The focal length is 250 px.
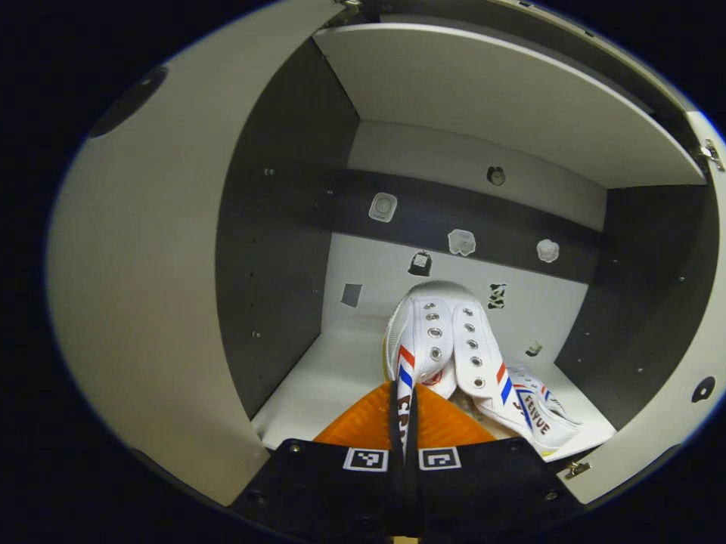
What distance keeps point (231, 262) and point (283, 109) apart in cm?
12.7

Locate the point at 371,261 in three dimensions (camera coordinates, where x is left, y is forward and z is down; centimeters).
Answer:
(-1.4, 40.4, -1.9)

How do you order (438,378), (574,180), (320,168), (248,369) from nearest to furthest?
(438,378), (248,369), (320,168), (574,180)

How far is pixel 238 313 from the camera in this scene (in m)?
0.162

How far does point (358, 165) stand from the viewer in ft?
1.256

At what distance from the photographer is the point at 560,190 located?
1.059 feet

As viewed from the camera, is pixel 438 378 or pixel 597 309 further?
pixel 597 309

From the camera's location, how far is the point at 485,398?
11.2cm

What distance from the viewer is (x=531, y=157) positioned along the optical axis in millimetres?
319

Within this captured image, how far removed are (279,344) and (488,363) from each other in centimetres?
21.9

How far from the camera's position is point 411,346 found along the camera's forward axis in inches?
5.82

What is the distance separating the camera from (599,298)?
0.951ft

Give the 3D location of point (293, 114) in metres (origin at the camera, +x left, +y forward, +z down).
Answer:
(0.061, 0.144, -0.137)

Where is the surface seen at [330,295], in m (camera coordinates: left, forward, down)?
(0.058, 0.420, 0.046)

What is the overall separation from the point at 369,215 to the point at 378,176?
0.077 meters

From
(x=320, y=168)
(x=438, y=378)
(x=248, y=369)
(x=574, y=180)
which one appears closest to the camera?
(x=438, y=378)

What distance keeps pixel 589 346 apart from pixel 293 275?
0.515 meters

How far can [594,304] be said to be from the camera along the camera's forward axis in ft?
0.997

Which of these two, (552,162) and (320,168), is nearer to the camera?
(320,168)

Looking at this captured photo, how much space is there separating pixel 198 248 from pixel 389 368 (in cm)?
13.8

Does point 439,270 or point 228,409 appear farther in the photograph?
point 439,270

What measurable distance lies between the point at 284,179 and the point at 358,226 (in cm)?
22.2

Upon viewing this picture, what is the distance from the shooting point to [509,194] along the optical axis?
354mm
